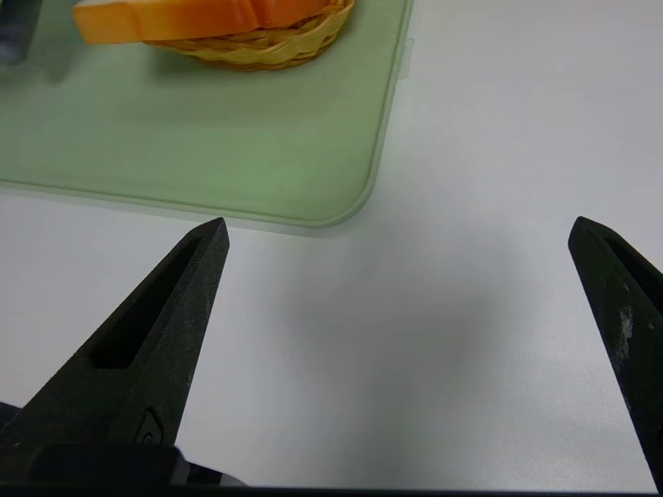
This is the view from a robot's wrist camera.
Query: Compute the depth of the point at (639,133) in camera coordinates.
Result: 23.2 cm
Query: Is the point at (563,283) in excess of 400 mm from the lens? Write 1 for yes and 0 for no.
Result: 0
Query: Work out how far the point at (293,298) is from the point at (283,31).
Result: 14.9 cm
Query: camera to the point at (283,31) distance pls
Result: 24.7 cm
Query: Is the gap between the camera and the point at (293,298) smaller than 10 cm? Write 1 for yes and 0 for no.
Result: 0
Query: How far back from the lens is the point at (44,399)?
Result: 6.8 cm
